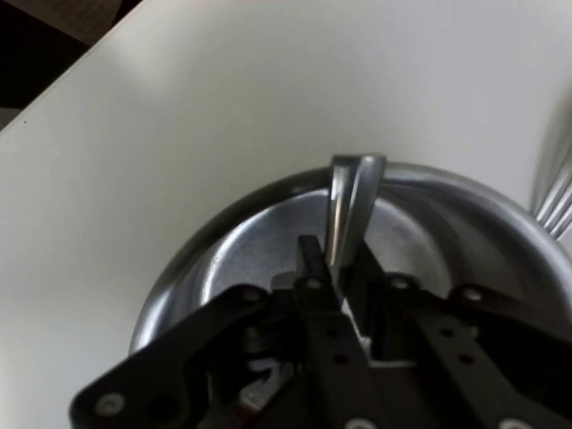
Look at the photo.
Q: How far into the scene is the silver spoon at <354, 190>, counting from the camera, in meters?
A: 0.143 m, roughly.
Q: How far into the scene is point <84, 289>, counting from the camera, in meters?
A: 0.218 m, roughly.
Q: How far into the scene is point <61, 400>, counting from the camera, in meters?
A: 0.229 m, roughly.
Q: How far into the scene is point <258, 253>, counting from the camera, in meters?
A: 0.212 m, roughly.
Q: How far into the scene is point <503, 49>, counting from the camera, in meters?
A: 0.209 m, roughly.
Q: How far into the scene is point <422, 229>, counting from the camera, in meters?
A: 0.208 m, roughly.
